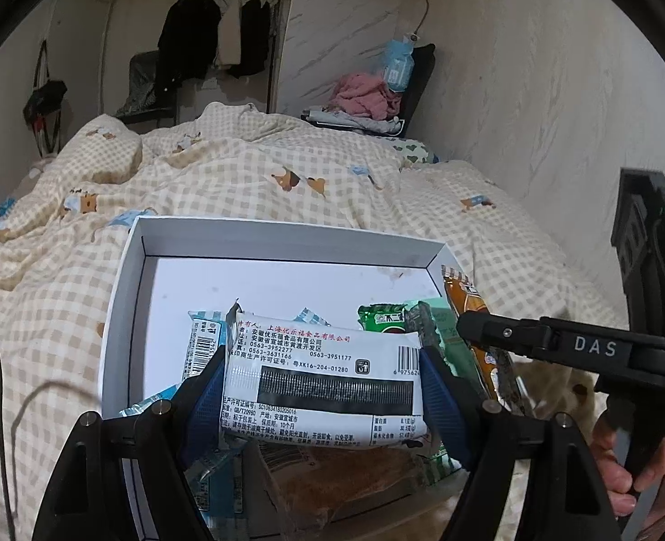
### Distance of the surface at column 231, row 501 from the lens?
9.5 centimeters.

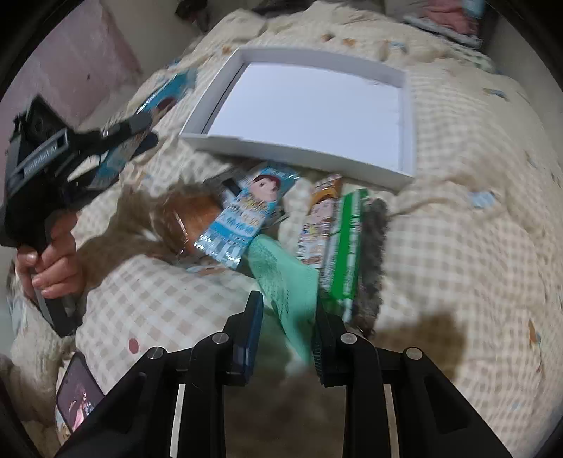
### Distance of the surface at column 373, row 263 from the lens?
16.6 centimeters.

